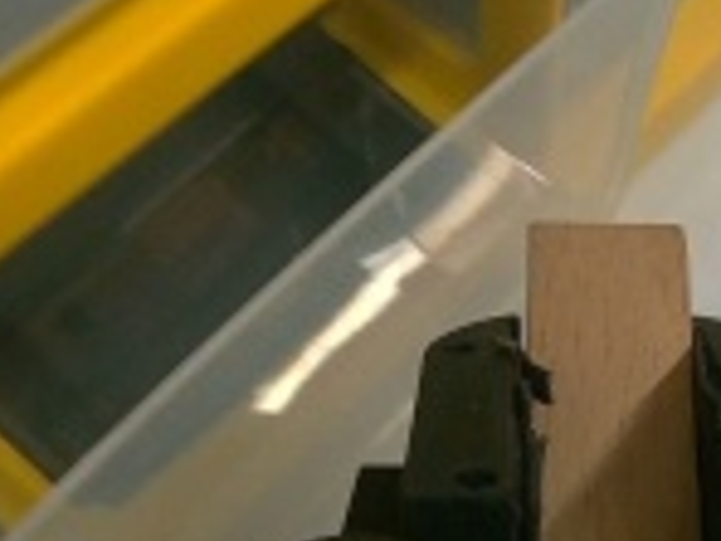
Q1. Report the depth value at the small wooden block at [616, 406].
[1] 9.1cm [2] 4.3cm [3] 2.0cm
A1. [1] 9.1cm

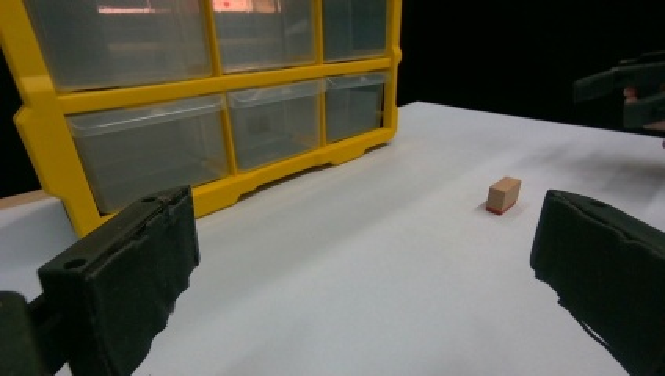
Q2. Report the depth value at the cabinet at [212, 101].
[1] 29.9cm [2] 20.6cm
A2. [1] 29.9cm

